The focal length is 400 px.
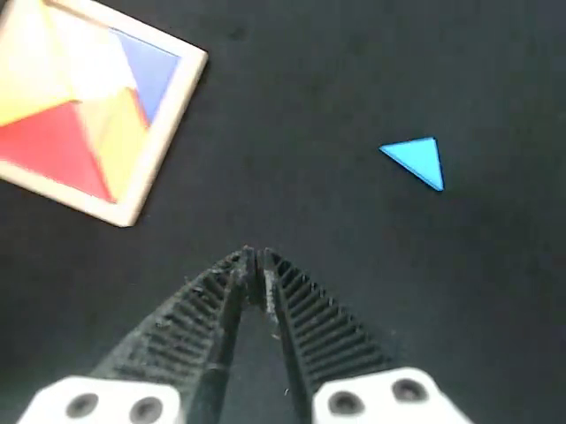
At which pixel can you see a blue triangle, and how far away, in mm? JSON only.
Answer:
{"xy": [417, 161], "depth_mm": 278}

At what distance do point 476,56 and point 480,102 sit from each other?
33mm

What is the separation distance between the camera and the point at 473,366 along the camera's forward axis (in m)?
0.289

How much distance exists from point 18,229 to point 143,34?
0.151 meters

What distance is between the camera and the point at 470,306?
0.953ft

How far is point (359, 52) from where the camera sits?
28.4cm

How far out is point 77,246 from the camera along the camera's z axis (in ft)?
0.866

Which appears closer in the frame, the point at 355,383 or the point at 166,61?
the point at 355,383

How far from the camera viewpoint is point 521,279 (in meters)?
0.296

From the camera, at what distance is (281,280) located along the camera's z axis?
0.116 m

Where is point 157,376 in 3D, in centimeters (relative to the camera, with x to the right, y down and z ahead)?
(-2.4, 3.5, 8.2)

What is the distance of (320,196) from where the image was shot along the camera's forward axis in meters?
0.276

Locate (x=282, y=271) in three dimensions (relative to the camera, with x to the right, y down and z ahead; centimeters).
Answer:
(0.1, 2.0, 12.4)

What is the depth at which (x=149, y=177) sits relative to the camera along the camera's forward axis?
0.867ft

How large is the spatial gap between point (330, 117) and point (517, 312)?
0.650 feet

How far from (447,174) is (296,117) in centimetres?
11.5
